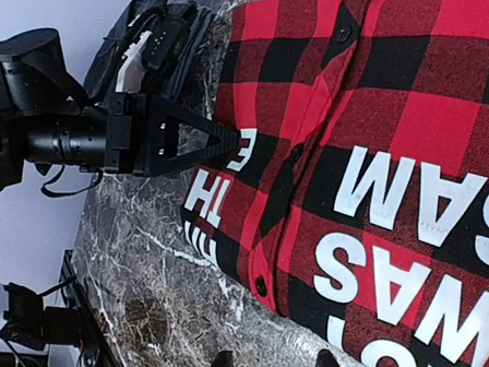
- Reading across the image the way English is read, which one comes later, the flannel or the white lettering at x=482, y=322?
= the white lettering
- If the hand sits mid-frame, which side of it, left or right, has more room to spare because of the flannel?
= left
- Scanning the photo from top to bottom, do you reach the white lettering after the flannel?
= yes
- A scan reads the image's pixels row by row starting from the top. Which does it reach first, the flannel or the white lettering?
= the flannel
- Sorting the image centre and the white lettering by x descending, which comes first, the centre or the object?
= the object
